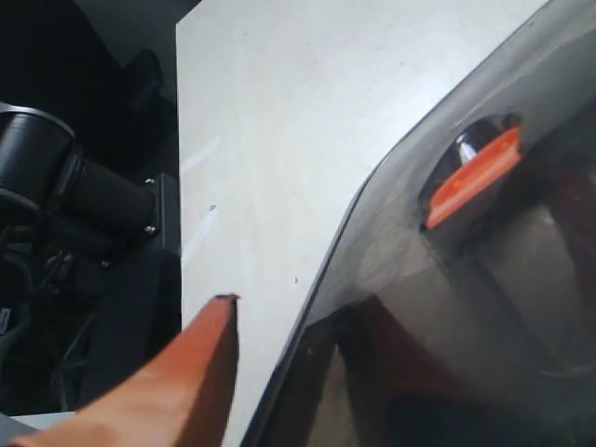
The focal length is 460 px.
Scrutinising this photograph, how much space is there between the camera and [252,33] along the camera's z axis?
0.63 metres

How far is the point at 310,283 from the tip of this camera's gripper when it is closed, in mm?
235

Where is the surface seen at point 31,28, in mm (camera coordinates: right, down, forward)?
(-661, -439, 1154)

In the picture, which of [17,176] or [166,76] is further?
[166,76]

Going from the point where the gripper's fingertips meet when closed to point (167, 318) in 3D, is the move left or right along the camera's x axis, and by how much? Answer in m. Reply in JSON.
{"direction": "left", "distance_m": 0.126}

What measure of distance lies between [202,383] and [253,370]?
0.034 ft

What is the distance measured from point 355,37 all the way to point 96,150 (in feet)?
3.08

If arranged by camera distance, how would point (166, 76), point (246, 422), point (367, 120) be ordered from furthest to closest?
point (166, 76)
point (367, 120)
point (246, 422)

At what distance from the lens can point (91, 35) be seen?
4.122 ft

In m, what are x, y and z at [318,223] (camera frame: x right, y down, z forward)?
(0.018, 0.016, 0.380)

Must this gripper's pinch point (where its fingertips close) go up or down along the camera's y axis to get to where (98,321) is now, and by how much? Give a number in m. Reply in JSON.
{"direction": "down", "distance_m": 0.098}

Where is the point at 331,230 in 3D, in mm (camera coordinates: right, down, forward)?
(28, 21, 366)

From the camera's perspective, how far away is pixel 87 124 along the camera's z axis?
4.103 feet

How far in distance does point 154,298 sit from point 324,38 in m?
0.33

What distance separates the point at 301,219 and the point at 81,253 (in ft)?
0.86

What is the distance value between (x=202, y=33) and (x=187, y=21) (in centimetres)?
9.1

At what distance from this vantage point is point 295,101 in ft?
1.60

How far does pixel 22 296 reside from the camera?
1649 millimetres

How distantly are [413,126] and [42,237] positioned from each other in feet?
1.24

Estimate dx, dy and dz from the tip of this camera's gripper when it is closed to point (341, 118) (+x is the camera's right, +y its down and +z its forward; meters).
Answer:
(0.042, -0.112, 0.307)

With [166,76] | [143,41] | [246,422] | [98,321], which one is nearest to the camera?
[246,422]

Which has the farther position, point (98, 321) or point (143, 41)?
point (143, 41)

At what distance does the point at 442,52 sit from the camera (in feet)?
1.28

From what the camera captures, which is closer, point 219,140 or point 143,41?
point 219,140

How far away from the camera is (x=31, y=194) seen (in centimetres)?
41.3

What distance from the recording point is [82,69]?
1.24 m

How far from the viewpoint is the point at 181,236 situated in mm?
495
